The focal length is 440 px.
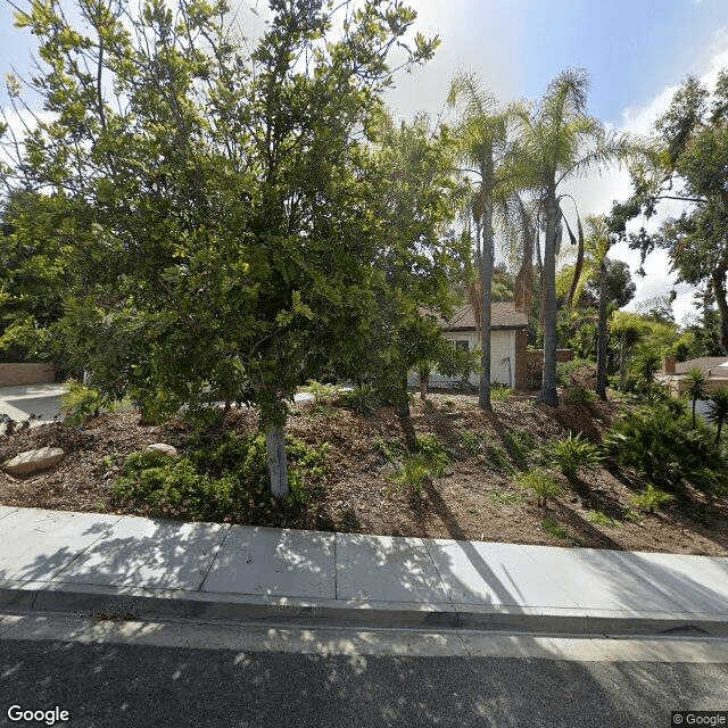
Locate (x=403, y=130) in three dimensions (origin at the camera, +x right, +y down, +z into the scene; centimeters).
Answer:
(47, -279, 527)

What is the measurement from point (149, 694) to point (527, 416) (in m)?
9.64

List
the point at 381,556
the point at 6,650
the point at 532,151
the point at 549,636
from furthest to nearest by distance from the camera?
the point at 532,151, the point at 381,556, the point at 549,636, the point at 6,650

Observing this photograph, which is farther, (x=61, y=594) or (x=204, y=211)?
(x=204, y=211)

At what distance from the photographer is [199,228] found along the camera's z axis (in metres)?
4.21

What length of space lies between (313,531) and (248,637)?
5.85 ft

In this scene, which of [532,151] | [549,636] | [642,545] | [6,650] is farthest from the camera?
[532,151]

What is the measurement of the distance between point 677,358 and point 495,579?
36340 millimetres

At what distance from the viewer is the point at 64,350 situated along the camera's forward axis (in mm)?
4383

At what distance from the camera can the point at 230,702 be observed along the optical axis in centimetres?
285

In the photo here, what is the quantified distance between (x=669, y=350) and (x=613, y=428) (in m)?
26.5

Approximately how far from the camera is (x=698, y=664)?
3609 millimetres

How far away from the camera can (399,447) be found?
794 centimetres

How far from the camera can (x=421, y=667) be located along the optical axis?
131 inches

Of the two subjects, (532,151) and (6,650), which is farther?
(532,151)

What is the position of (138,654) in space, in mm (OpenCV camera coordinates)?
(-1648, 2121, 3227)

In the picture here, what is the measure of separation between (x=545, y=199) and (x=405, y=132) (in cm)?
795

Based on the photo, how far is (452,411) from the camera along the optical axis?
35.2 feet

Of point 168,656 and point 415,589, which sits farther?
point 415,589

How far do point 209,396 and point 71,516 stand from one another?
2.23 meters

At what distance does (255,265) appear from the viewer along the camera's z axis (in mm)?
4020

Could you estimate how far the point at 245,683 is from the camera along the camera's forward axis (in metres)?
3.02

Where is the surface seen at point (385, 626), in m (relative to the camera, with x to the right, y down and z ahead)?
(0.18, 2.27, 3.83)
